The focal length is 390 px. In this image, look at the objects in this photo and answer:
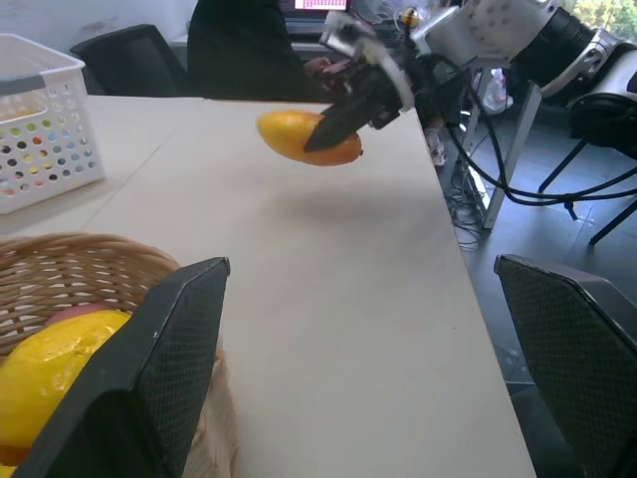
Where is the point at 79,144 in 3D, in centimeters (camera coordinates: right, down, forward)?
(-28.1, -11.2, 45.7)

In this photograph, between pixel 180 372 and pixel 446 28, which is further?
pixel 446 28

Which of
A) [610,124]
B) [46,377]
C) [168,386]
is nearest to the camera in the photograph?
[168,386]

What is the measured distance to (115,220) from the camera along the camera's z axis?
1.448 feet

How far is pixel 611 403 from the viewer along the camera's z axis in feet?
0.204

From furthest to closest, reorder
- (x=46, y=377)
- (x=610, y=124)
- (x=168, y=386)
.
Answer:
(x=610, y=124)
(x=46, y=377)
(x=168, y=386)

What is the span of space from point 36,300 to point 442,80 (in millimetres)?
359

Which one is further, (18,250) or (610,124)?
(610,124)

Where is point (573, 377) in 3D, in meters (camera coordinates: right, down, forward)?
(0.047, 0.025, 0.071)

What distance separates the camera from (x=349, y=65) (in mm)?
347

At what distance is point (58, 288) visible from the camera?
24.1 cm

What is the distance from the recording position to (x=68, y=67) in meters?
0.407

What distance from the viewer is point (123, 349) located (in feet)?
0.201

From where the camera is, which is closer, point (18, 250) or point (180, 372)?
point (180, 372)

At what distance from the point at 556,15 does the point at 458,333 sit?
27.5 centimetres

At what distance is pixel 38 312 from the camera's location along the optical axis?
0.248 meters

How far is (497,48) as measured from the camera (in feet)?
1.114

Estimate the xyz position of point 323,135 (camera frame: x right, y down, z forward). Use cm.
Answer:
(0.5, -9.7, 36.7)

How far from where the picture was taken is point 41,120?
1.360ft

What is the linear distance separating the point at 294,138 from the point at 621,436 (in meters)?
0.351

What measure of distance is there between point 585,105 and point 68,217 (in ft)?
1.737

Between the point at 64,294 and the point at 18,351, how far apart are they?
5.1 centimetres

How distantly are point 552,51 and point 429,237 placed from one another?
0.642 ft
